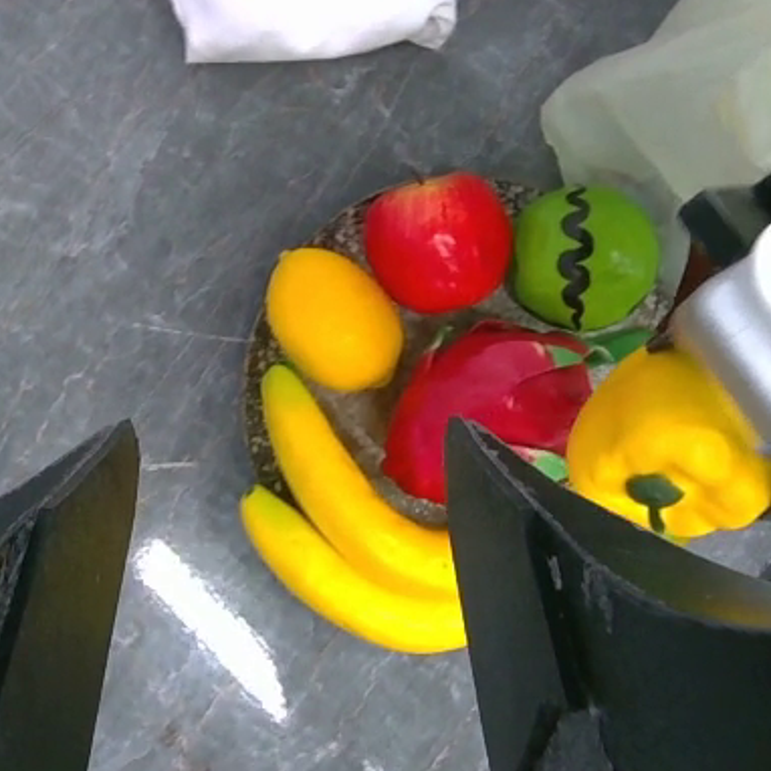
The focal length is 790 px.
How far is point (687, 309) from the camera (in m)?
0.176
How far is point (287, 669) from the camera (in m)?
0.465
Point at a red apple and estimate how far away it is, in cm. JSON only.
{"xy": [436, 235], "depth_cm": 41.2}
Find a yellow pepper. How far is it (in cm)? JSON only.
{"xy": [661, 453], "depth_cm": 29.8}
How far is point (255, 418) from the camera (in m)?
0.456
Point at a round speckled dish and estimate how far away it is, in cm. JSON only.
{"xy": [360, 416], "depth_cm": 47.0}
